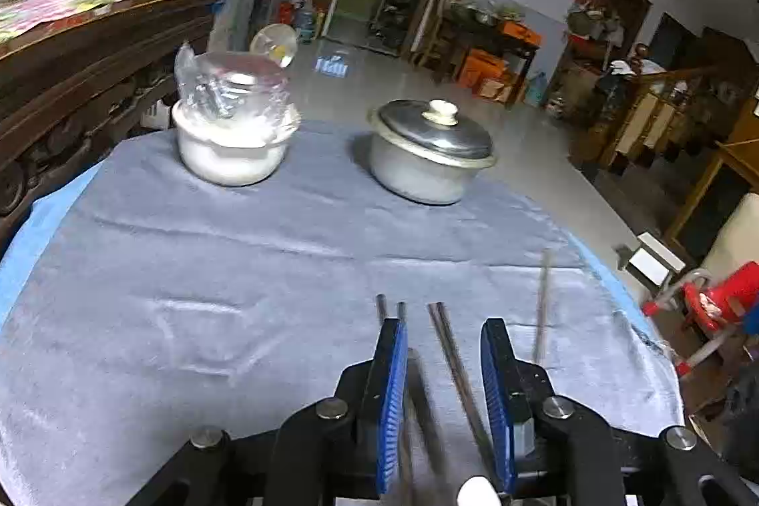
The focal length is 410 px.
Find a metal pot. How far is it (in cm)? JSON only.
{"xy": [426, 151], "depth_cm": 57.0}
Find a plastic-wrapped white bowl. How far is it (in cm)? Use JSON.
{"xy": [226, 163], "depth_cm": 46.4}
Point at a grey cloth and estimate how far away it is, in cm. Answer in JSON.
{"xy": [181, 302], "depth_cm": 32.8}
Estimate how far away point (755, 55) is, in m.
3.70
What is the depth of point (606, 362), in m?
0.48
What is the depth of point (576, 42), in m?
4.61
